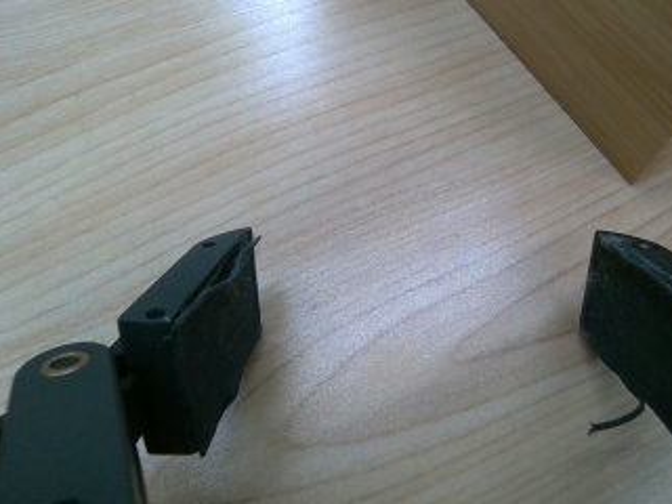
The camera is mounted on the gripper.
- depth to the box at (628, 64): 10cm
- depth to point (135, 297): 11cm
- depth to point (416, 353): 10cm
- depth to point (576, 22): 11cm
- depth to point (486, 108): 13cm
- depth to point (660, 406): 7cm
